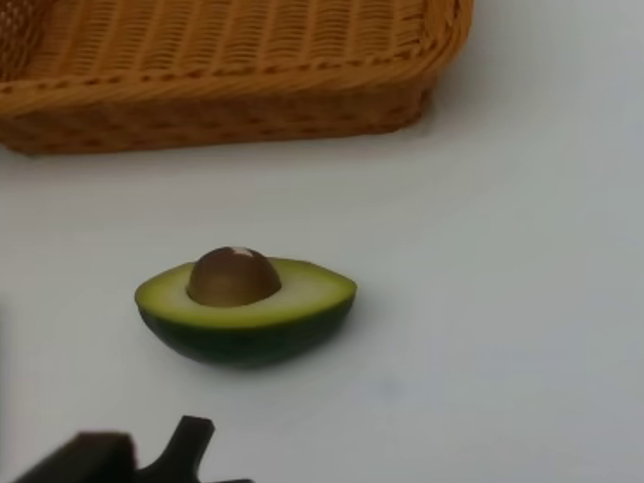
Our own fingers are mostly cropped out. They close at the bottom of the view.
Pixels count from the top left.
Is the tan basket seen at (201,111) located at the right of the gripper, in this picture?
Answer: No.
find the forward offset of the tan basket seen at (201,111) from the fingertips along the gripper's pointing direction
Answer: Around 40.1 cm forward.
